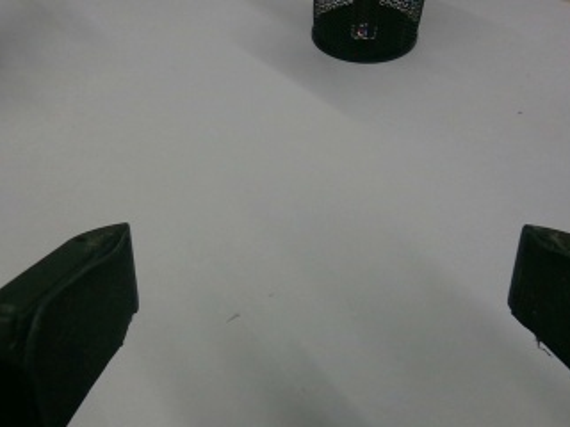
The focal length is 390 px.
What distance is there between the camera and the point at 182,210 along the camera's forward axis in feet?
0.685

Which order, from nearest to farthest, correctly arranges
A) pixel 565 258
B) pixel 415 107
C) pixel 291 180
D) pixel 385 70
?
pixel 565 258
pixel 291 180
pixel 415 107
pixel 385 70

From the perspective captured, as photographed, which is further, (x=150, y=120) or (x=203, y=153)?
(x=150, y=120)

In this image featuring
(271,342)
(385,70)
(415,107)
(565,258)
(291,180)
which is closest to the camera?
(565,258)

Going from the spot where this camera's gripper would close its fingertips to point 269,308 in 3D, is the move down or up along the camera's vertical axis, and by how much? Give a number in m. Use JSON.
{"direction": "down", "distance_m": 0.036}

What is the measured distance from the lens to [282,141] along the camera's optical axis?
0.238 meters

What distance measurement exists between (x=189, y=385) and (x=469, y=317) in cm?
12.1

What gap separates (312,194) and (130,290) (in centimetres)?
14.0

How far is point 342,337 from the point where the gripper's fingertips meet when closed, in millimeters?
71

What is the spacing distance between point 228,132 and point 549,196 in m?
0.186

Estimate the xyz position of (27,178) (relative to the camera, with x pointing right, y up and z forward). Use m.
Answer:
(-0.151, 0.020, 0.228)

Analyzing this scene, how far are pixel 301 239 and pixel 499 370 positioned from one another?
0.101 m

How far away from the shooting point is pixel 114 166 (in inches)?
9.11

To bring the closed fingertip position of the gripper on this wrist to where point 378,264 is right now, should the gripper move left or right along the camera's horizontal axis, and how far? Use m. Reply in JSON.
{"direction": "right", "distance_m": 0.034}

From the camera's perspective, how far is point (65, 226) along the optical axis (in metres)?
0.206

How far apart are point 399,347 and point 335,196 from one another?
84mm

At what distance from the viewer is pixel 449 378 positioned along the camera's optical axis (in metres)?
0.152

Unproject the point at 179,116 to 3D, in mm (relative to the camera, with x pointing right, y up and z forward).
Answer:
(-70, 64, 257)

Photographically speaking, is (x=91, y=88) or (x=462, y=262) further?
(x=91, y=88)

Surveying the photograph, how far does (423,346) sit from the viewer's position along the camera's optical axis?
0.525ft

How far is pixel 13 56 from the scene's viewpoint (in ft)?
1.019

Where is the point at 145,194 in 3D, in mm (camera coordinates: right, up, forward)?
(-78, 10, 217)

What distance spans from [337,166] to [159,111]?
5.04 inches

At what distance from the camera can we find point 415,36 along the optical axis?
290mm

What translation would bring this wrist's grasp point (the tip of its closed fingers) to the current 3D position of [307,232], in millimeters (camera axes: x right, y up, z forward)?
(1, -3, 84)

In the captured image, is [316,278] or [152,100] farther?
[152,100]

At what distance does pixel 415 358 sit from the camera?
0.515ft
